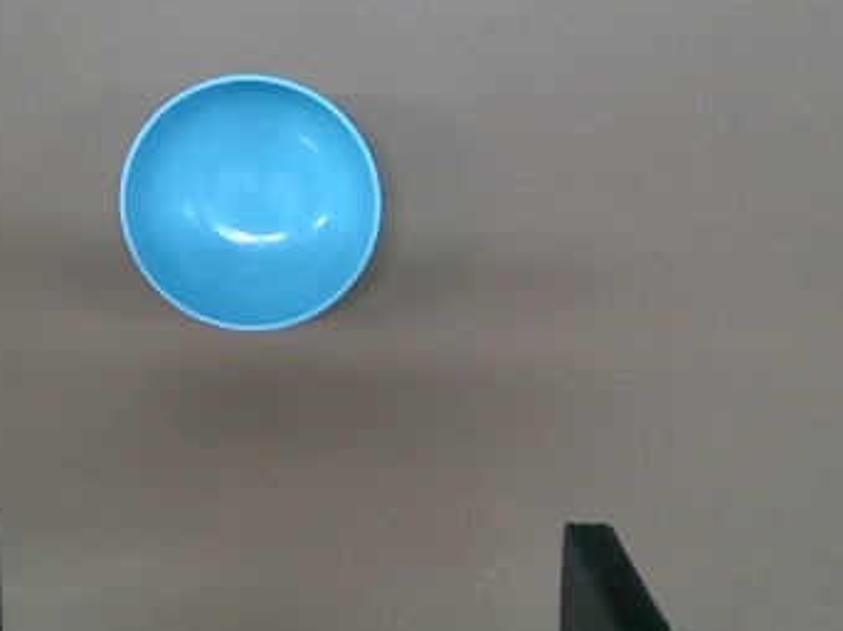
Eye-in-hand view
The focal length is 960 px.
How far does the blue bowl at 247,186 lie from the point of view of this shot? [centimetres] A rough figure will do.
54 centimetres.

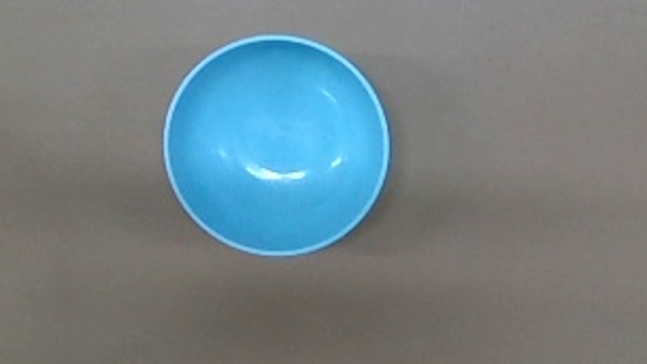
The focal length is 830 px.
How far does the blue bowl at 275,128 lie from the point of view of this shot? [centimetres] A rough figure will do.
54 centimetres.

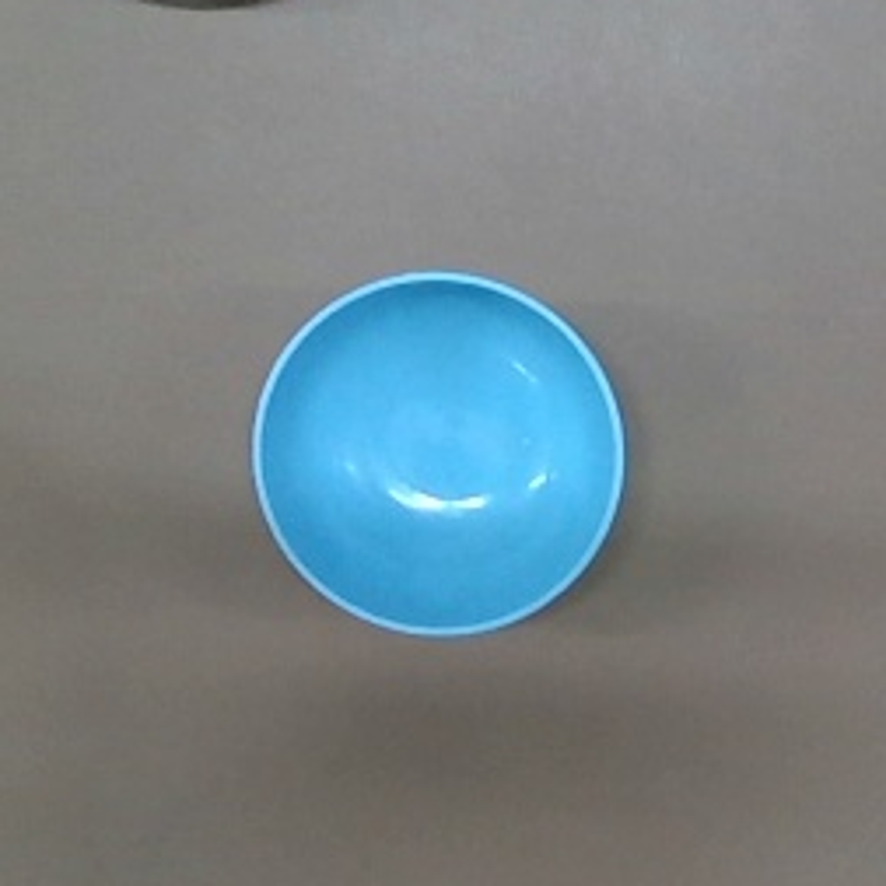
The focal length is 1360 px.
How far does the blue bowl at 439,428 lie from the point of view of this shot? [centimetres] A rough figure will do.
54 centimetres.

